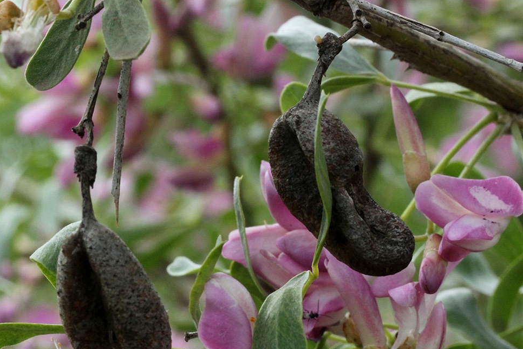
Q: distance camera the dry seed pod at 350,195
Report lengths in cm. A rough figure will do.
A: 15 centimeters
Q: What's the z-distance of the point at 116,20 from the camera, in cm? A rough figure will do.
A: 15 centimeters
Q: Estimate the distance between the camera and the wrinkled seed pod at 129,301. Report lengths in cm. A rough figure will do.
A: 14 centimeters
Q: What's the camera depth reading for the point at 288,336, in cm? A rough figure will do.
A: 14 centimeters
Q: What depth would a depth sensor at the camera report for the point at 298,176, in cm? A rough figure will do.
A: 15 centimeters
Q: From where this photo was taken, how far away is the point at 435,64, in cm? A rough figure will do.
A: 17 centimeters
